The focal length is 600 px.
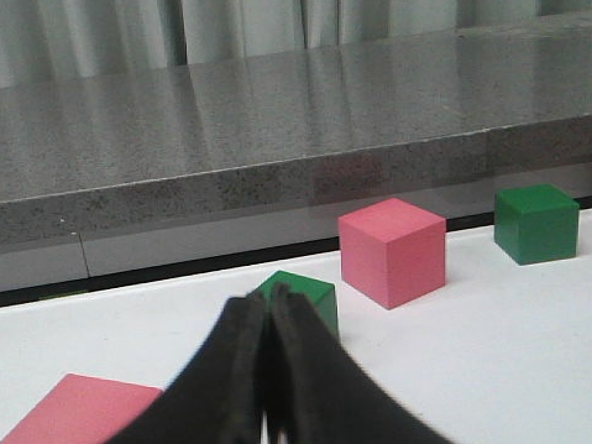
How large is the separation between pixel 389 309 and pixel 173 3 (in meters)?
0.803

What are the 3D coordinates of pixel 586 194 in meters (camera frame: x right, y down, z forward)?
(0.277, -0.027, 0.599)

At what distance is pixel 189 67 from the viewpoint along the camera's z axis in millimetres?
1054

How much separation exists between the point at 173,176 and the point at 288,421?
17.51 inches

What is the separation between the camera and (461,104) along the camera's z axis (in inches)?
24.93

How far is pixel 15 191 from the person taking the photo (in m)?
0.519

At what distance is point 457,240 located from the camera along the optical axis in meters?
0.567

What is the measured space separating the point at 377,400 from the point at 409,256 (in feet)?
1.298

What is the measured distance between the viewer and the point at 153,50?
1.074 metres

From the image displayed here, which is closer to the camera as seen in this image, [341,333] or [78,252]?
[341,333]

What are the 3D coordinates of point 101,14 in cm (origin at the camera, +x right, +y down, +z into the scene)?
(-34.5, -37.0, 105.3)

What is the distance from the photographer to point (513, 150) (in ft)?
1.840

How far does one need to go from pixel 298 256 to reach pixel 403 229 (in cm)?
14.0

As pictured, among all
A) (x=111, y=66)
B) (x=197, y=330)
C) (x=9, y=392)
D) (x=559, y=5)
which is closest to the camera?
(x=9, y=392)

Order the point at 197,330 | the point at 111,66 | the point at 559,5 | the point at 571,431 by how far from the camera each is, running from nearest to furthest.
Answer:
the point at 571,431 < the point at 197,330 < the point at 111,66 < the point at 559,5

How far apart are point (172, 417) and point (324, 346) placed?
0.029m

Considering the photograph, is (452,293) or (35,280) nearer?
(452,293)

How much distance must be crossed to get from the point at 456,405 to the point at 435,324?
0.275ft

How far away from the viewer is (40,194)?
504 millimetres

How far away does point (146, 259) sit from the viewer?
0.550 m

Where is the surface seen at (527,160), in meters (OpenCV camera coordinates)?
(0.212, -0.057, 0.569)

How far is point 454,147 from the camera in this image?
1.799 ft

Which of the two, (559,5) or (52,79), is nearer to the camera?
(52,79)
